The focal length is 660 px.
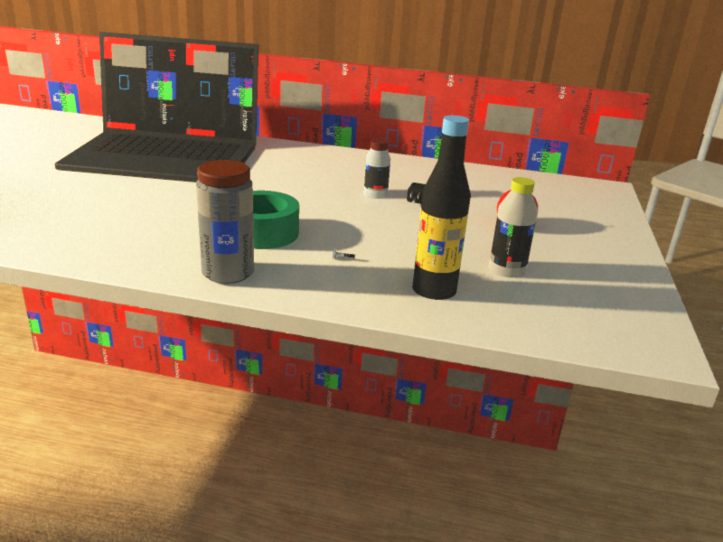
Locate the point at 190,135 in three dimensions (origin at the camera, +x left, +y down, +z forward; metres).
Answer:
(0.353, -0.279, 1.358)

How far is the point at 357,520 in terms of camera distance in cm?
152.5

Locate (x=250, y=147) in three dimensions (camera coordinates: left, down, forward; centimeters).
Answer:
(22.4, -24.9, 133.2)

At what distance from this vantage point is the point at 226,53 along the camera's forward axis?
4.280 ft

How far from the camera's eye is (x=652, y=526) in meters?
1.563

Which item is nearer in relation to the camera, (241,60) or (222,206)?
(222,206)

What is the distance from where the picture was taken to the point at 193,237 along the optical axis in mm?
981

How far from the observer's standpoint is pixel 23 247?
92.0 cm

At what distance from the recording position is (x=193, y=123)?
1349 millimetres

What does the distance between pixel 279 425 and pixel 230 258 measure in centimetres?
104.8

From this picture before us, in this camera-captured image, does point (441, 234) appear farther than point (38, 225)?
No

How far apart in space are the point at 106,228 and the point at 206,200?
0.880 ft

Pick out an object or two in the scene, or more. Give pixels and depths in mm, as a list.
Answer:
- jar [225,220]: 815 mm
- bottle [377,170]: 1135 mm
- laptop [171,107]: 1343 mm

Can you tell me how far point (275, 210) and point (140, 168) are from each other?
1.058ft

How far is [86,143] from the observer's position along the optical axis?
129.4 centimetres

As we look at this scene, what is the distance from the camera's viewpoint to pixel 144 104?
1346mm

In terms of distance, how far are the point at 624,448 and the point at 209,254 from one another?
141.2 centimetres

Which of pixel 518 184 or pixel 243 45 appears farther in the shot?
pixel 243 45
